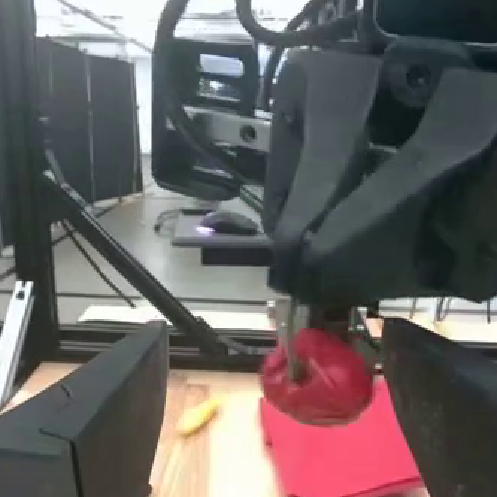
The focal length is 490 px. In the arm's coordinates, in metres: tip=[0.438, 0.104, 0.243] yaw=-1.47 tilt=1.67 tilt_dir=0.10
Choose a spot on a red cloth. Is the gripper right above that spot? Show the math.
Red cloth: pixel (342, 464)
Going straight down, the gripper lands at: (276, 335)
Offset right in the picture ≈ 0.106 m
Offset up in the picture ≈ 0.260 m, ignoring height (the point only appears below the landing spot because of the viewpoint)
Picture right, in the arm's axes = (cos(yaw), sin(yaw)) = (cos(-1.47), sin(-1.47)) = (0.101, -0.995)
Picture up, in the arm's axes = (-sin(yaw), cos(yaw)) = (0.995, 0.101)
Move = offset right × picture right + offset up × picture up = 0.106 × (0.101, -0.995) + 0.260 × (0.995, 0.101) = (0.269, -0.079) m
Target = tip + move = (0.438, 0.104) + (0.269, -0.079) = (0.707, 0.025) m
Length of the move = √(0.269² + (-0.079)²) = 0.280 m
Lined up (within 0.02 m)? 0.280 ≥ 0.02, so no
